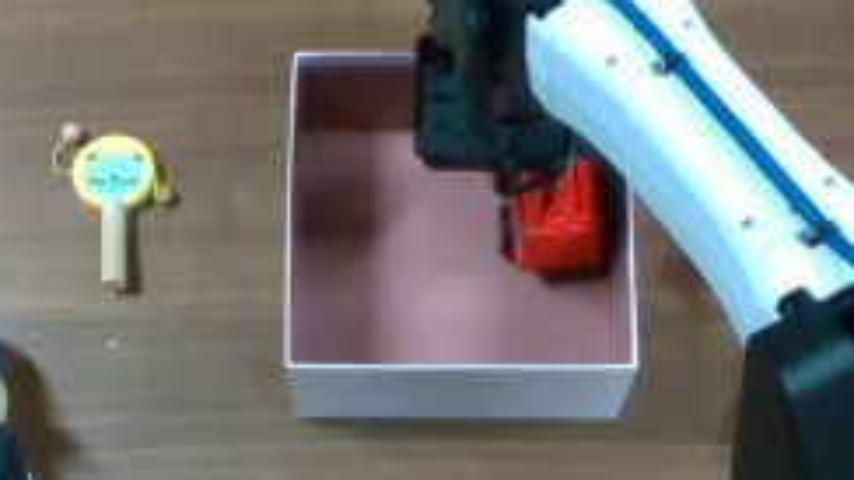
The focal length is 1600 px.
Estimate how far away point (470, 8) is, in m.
0.655
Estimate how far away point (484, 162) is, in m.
0.836
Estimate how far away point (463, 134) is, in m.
0.828
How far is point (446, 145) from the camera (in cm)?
82.8
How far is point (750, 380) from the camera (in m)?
0.554
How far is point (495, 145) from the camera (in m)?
0.827
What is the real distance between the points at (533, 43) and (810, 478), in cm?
21.5
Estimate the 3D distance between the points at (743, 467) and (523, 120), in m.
0.252
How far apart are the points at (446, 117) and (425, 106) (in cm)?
1.2
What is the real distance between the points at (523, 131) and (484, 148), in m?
0.036
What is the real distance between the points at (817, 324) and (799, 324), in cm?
0.6
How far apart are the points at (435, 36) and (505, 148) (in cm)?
7.0
